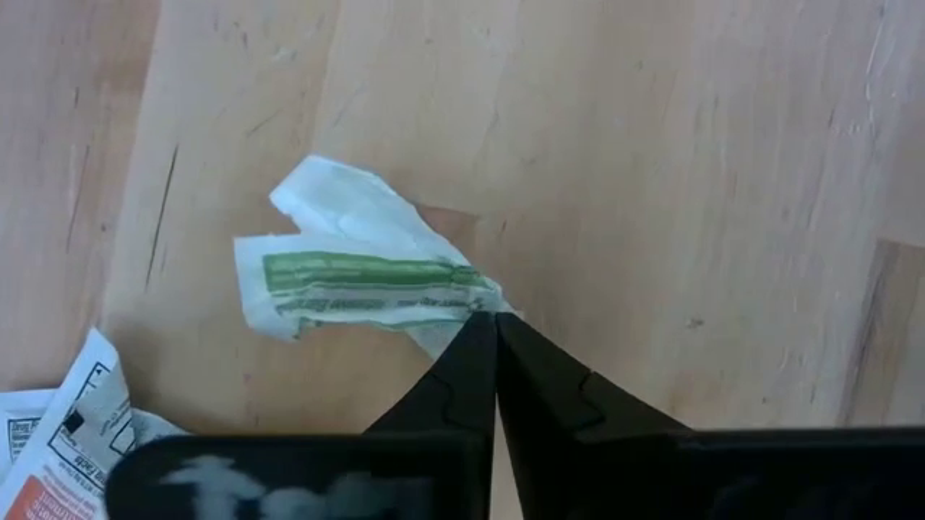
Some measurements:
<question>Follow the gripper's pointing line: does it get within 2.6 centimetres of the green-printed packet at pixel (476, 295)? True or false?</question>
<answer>true</answer>
